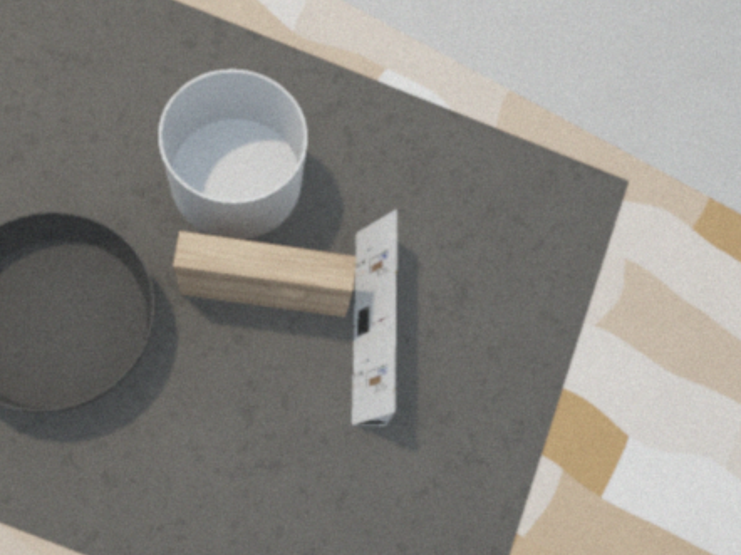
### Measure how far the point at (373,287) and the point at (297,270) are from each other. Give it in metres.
Roughly 0.070 meters.

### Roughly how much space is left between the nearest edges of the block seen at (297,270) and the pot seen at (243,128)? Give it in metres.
Roughly 0.022 meters.

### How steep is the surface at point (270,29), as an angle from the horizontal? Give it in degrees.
Roughly 1 deg.

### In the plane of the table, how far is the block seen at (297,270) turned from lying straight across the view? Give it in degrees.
Roughly 7 deg.

